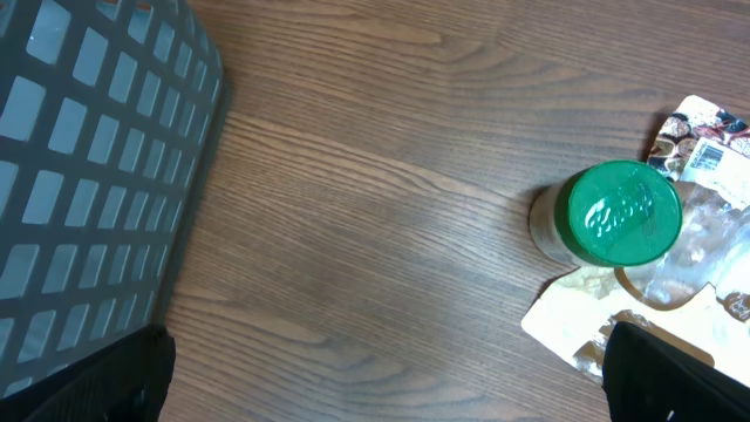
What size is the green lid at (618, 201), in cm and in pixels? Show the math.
Real size ≈ 6.3 cm
Edge pixels: (618, 161), (618, 265)
Apparent size = 265 - 161 = 104 px
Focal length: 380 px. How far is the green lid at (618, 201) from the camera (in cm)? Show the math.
Distance from the camera = focal length * real size / apparent size = 380 * 6.3 / 104 = 23.0 cm
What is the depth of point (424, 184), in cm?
32.7
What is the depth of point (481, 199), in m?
0.320
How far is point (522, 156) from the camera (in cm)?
32.1
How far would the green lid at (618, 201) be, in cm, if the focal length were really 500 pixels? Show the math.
Distance from the camera = focal length * real size / apparent size = 500 * 6.3 / 104 = 30.3 cm
